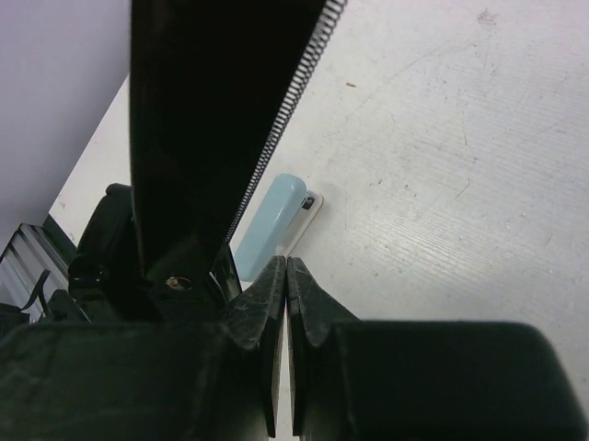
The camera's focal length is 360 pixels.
[request] Guess how far the spot at (348, 145) is from the lens.
[reply] 34.7cm
[request] How far off is the spot at (307, 277) from whoever took this picture?
[reply] 11.8cm
[request] Which one is closer up, the spot at (283, 159) or the spot at (548, 333)?
[reply] the spot at (548, 333)
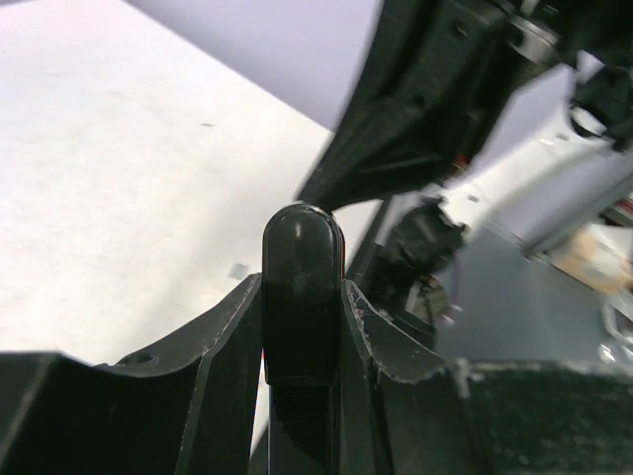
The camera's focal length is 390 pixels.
[request] Guess how far the spot at (364, 163) is from the lens.
[reply] 19.3cm
[request] How far off is the spot at (169, 196) from whoever took this picture?
[reply] 52.9cm
[request] Which one is closer up, the spot at (521, 348) or the spot at (395, 336)?
[reply] the spot at (395, 336)
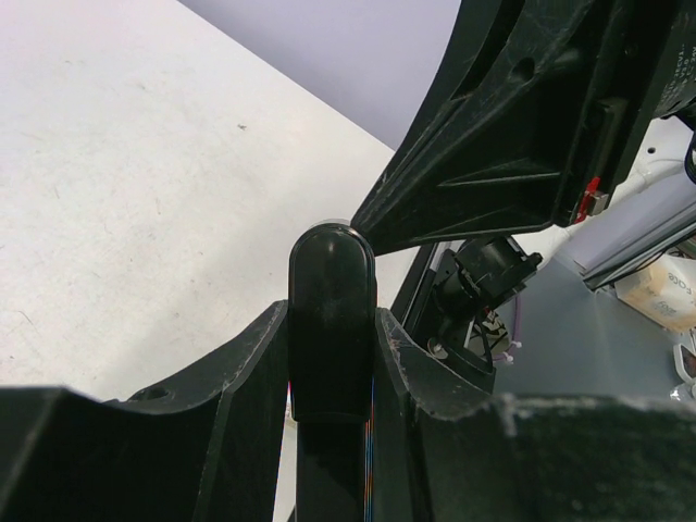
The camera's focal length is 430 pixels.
[request] Guess how far the spot at (378, 237) is from the lens.
[reply] 15.9cm
[request] How far off is the spot at (418, 380) from whoever took this picture?
[reply] 8.3cm
[request] Which one is closer up, the spot at (465, 57) or the spot at (23, 95)?
[reply] the spot at (465, 57)
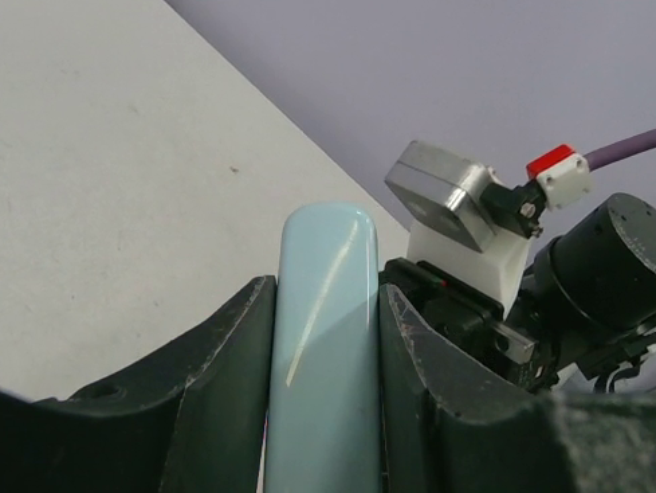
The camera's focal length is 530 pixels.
[request] Guess how far the spot at (423, 195) is from the lens.
[reply] 20.8cm
[request] How far off is the spot at (207, 57) from whoever took this picture?
[reply] 82.6cm
[request] Which one is closer up, the spot at (584, 340) or the spot at (322, 441)?
[reply] the spot at (322, 441)
